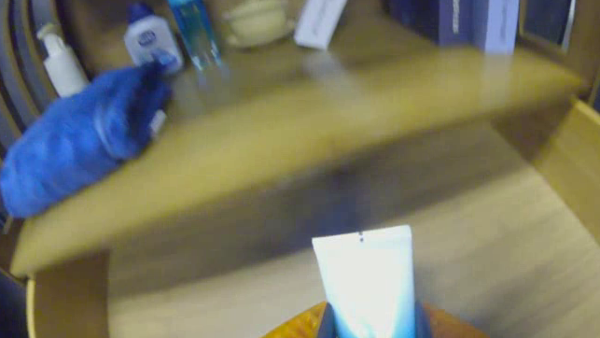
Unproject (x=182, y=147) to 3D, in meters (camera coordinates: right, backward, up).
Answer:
(-0.084, -0.206, 0.019)

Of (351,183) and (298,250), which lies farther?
(351,183)

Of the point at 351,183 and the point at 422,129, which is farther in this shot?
the point at 351,183

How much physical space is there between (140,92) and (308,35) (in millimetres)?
169

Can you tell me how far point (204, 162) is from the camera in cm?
18.2

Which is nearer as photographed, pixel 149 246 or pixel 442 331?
pixel 442 331

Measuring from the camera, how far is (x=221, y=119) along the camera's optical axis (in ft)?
0.728

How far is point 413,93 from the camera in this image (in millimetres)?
186

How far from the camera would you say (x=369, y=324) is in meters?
0.113

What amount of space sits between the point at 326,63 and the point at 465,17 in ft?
0.452

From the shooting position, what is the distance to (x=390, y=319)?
0.365 ft

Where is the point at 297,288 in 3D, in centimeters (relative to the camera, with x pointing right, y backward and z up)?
(-0.6, -21.7, -10.2)

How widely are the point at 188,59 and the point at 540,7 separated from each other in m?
0.414

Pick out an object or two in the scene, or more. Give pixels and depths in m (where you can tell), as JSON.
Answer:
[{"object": "white pump bottle", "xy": [62, 60]}, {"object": "wooden countertop", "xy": [277, 126], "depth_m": 0.191}, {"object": "crumpled blue cloth", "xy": [76, 140]}, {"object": "pale lidded dish", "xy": [256, 19], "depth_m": 0.308}, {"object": "blue cap", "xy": [139, 12]}, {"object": "clear blue bottle", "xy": [191, 24]}]

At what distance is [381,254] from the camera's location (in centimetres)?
12.1

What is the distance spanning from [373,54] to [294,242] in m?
0.200

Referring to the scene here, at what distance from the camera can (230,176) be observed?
164mm

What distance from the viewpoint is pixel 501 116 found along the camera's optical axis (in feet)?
0.532
